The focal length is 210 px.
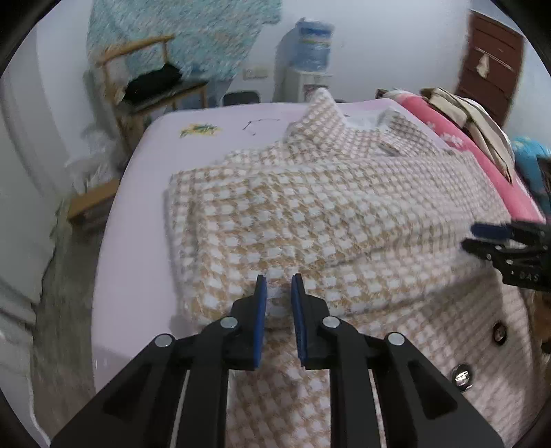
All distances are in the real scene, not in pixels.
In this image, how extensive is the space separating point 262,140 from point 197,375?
10.99 inches

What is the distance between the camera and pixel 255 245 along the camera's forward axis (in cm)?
14.2

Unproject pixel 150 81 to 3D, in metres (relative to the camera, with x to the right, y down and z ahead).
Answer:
(-0.535, -0.646, 0.617)

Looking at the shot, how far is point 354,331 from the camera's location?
0.073m

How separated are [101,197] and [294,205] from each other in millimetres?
824

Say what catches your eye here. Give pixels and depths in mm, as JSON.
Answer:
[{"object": "checked coat", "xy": [310, 214], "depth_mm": 154}, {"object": "lilac bed", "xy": [137, 193], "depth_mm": 203}]

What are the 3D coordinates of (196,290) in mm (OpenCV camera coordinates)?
(-48, 36, 121)

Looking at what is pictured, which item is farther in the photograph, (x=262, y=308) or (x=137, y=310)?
(x=137, y=310)

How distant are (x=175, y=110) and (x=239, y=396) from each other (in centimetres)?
134.0

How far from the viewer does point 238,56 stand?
1056 millimetres

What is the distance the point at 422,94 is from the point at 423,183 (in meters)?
0.498

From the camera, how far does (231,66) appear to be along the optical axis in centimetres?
109.1

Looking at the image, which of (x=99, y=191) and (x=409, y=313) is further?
(x=99, y=191)

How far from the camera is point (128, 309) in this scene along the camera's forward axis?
0.130m

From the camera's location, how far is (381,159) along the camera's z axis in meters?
0.205

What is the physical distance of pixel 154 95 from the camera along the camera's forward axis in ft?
2.142

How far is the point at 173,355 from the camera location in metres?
0.060

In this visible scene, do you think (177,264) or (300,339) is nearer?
(300,339)
